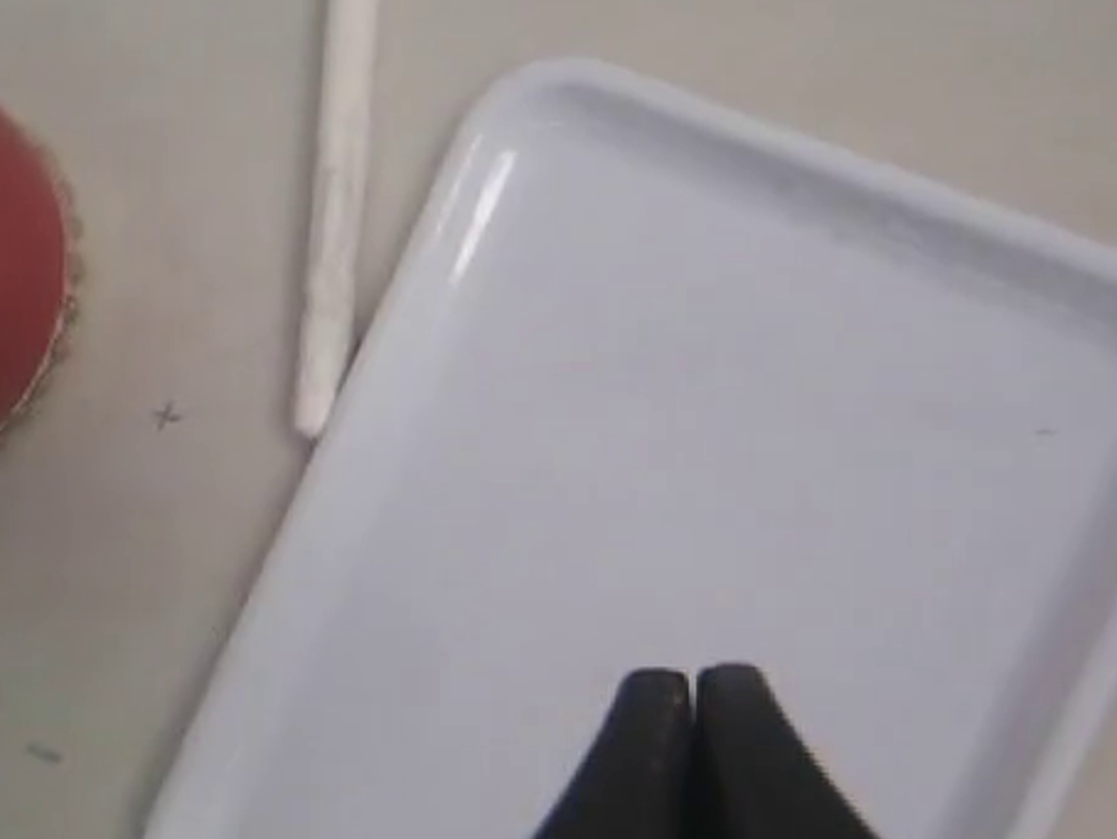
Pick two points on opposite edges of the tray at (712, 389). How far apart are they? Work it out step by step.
Physical span ≈ 19.7 cm
Edge pixels: (309, 470), (1057, 809)
Span in the image = √((1057 - 309)² + (809 - 470)²) = 821 px
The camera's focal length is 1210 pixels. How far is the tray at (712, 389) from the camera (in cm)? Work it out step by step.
Depth = focal length · physical span / span in the image = 1210 · 19.7 / 821 = 29.0 cm
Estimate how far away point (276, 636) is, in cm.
31.7
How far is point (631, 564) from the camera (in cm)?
29.1
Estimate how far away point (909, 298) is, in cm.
27.5
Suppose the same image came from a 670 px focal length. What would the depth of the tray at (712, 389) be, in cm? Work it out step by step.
Depth = focal length · physical span / span in the image = 670 · 19.7 / 821 = 16.1 cm
